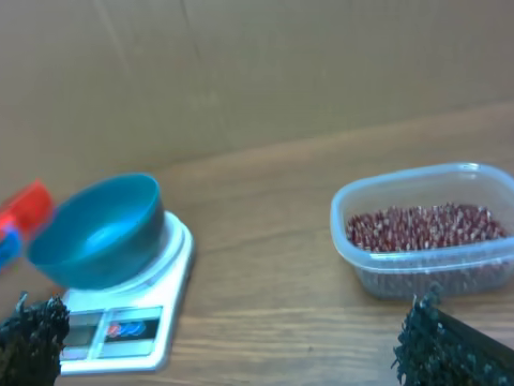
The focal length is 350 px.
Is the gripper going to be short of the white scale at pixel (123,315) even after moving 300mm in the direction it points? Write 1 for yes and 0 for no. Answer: 0
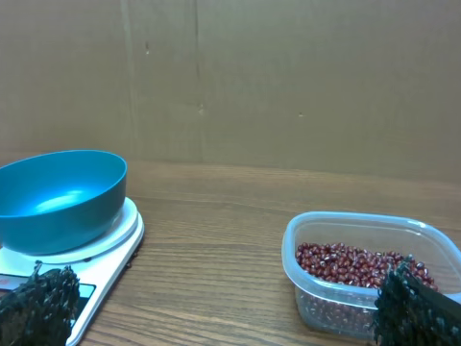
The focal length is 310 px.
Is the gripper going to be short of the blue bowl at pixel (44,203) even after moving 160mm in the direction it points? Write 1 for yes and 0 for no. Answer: 1
